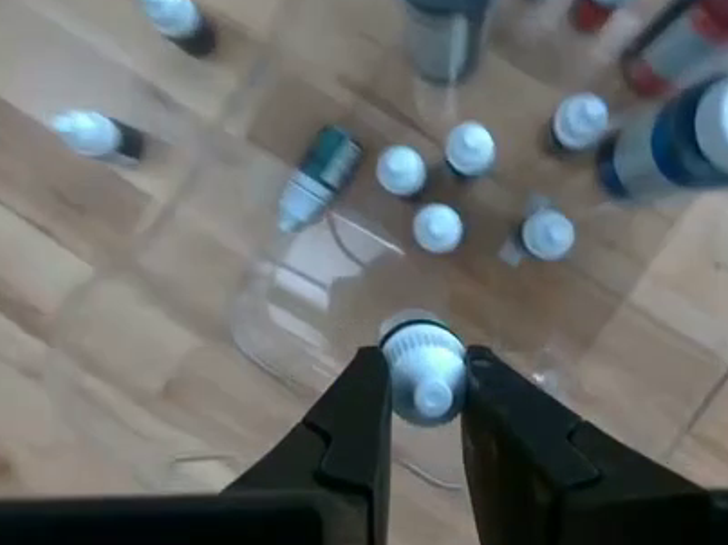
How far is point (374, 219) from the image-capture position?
0.860 ft

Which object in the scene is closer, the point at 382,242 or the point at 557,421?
the point at 557,421

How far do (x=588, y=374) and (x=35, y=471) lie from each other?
0.864 ft

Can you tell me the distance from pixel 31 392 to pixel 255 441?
0.112 m

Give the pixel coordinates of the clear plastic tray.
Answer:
[326,334]

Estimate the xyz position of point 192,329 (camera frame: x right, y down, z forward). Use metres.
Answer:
(-0.080, 0.026, 0.272)

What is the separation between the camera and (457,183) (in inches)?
10.15

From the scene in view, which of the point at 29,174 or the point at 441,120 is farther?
the point at 29,174

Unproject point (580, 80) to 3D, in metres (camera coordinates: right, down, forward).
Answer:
(0.094, -0.083, 0.251)

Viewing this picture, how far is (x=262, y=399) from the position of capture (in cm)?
26.9

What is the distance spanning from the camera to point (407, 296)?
261 millimetres

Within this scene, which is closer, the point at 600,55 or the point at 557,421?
the point at 557,421

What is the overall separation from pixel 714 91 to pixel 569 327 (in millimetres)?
121

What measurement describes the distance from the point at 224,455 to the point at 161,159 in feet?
0.461

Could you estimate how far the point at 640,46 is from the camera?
0.229 m

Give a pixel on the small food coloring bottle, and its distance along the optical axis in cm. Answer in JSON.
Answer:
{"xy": [420, 378], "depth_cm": 9.9}

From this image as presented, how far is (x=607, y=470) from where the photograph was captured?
61mm

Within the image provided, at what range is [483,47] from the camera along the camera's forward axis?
25.5 cm

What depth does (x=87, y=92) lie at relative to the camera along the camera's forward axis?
275 millimetres
